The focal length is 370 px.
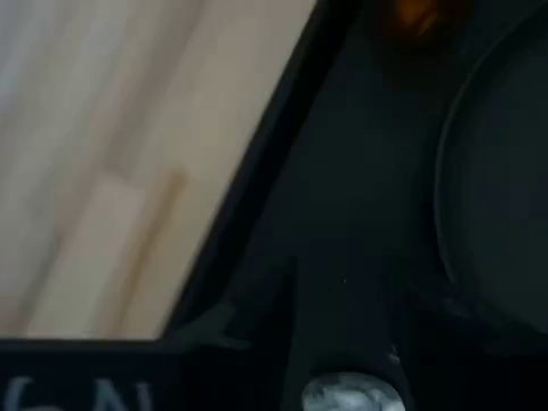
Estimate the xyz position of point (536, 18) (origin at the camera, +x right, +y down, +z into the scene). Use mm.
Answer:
(154, -110, 202)

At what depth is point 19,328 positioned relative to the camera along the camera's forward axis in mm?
270

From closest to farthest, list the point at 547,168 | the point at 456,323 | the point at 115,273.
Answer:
1. the point at 456,323
2. the point at 547,168
3. the point at 115,273

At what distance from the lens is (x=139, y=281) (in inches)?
10.06

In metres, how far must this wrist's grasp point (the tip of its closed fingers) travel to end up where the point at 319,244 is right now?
0.124

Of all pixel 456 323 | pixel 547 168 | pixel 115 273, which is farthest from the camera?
pixel 115 273

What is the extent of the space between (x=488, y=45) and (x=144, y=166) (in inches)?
9.33

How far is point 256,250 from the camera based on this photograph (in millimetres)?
239

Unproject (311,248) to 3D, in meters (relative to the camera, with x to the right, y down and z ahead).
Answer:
(0.024, 0.027, 0.232)

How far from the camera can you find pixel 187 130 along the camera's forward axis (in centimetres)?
25.7

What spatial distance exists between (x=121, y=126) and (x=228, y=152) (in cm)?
7.9

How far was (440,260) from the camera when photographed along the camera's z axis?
216 millimetres

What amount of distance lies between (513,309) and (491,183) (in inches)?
3.01

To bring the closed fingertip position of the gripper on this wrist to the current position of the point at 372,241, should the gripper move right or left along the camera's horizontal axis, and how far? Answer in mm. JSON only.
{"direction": "right", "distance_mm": 40}

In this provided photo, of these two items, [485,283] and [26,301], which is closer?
[485,283]

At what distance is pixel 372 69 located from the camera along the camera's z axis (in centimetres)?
23.3

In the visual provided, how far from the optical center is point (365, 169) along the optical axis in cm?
22.9

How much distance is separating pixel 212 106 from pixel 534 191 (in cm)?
21.1

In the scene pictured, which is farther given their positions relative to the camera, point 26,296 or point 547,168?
point 26,296

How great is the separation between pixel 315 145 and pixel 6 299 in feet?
0.782

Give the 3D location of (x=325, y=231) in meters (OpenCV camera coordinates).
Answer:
(0.033, 0.016, 0.231)

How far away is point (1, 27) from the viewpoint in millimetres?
293

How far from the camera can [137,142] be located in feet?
0.865

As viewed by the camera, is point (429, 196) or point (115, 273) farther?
point (115, 273)

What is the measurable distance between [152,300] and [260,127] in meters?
0.134

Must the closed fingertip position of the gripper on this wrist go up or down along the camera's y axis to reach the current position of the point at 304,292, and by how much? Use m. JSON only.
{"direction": "down", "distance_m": 0.035}

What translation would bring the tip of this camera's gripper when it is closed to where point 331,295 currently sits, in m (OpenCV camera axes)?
(0.015, 0.036, 0.120)
